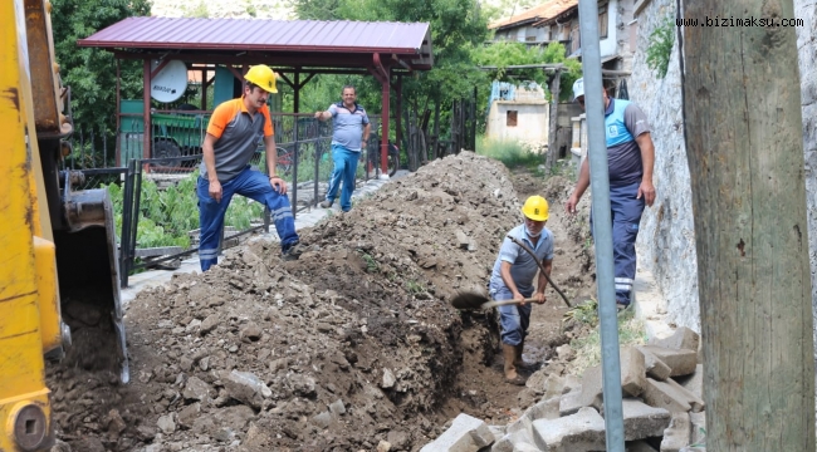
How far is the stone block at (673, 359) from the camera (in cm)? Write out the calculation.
Edges: (643, 347), (697, 352)
True span ≈ 30.8 cm
Span in pixels = √((697 − 643)² + (352 − 347)²) = 54 px
Focal length ≈ 950 px
Distance from the camera = focal length × true span ÷ span in pixels = 950 × 30.8 ÷ 54 = 541.9 cm
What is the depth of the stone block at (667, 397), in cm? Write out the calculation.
Edges: (644, 389), (691, 406)
True span ≈ 25.8 cm
Span in pixels = √((691 − 644)² + (406 − 389)²) = 50 px
Distance from the camera = focal length × true span ÷ span in pixels = 950 × 25.8 ÷ 50 = 490.2 cm
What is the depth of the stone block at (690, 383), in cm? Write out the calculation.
Edges: (699, 363), (700, 399)
True span ≈ 20.2 cm
Span in pixels = √((700 − 699)² + (399 − 363)²) = 36 px
Distance from the camera = focal length × true span ÷ span in pixels = 950 × 20.2 ÷ 36 = 533.1 cm
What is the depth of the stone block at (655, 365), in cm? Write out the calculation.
Edges: (638, 347), (670, 373)
True span ≈ 22.4 cm
Span in pixels = √((670 − 638)² + (373 − 347)²) = 41 px
Distance from the camera = focal length × true span ÷ span in pixels = 950 × 22.4 ÷ 41 = 519.0 cm
